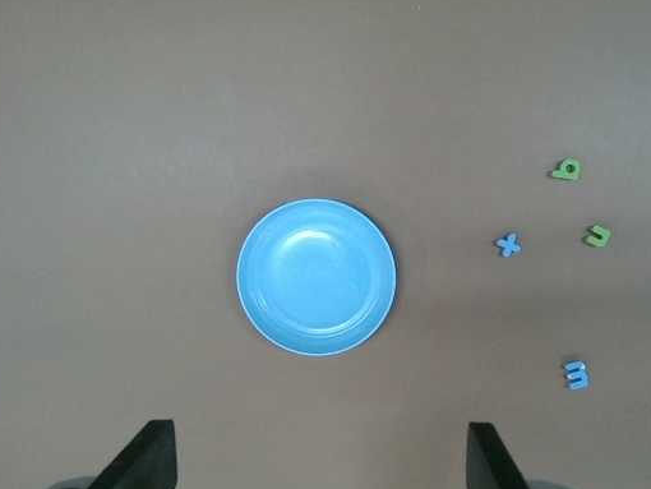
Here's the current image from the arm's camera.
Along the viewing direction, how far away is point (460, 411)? It's roughly 0.648 m from the lens.
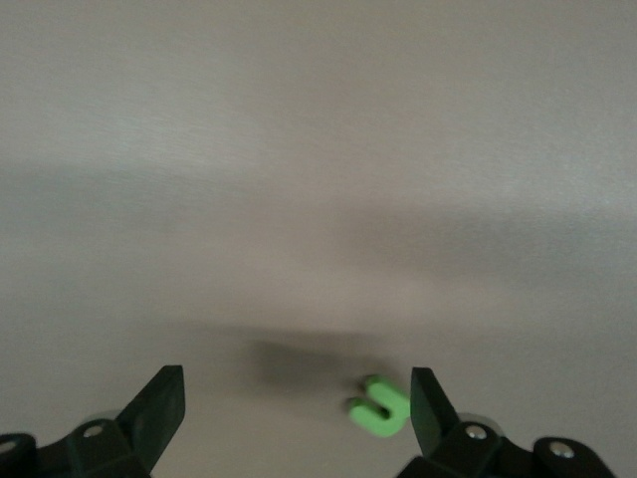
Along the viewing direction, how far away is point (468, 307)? It's roughly 0.179 m from the lens.
